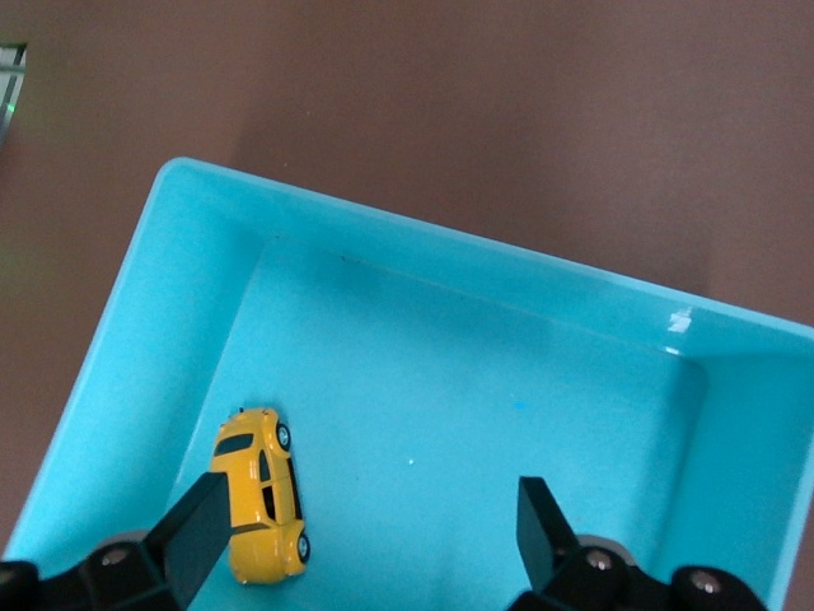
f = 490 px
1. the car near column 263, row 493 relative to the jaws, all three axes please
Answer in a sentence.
It's 75mm to the left, 65mm down and 121mm forward.
